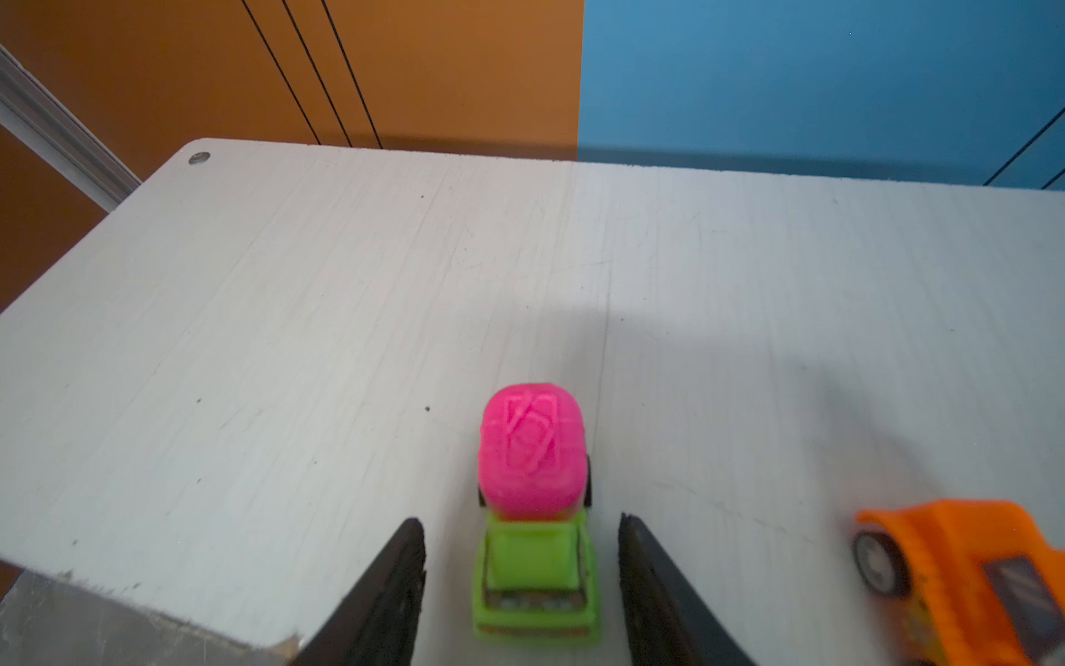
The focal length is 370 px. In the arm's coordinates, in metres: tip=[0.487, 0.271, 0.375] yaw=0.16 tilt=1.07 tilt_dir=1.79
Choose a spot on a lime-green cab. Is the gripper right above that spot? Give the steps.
Lime-green cab: at (534, 558)
Spot straight below the gripper: (516, 535)
Error right in the image ≈ 0.006 m
Error up in the image ≈ -0.006 m
Image right, in the arm's axes = (cos(yaw), sin(yaw)) = (cos(0.16), sin(0.16)) = (0.987, 0.159)
Image up, in the arm's axes = (-sin(yaw), cos(yaw)) = (-0.159, 0.987)
Move = error right × image right + error up × image up = 0.006 × (0.987, 0.159) + (-0.006) × (-0.159, 0.987) = (0.007, -0.005) m
Goal = tip + move = (0.487, 0.271) + (0.007, -0.005) = (0.494, 0.266) m
Length of the move = √(0.007² + (-0.005)²) = 0.009 m
Lined up (within 0.02 m)? 0.009 < 0.02, so yes
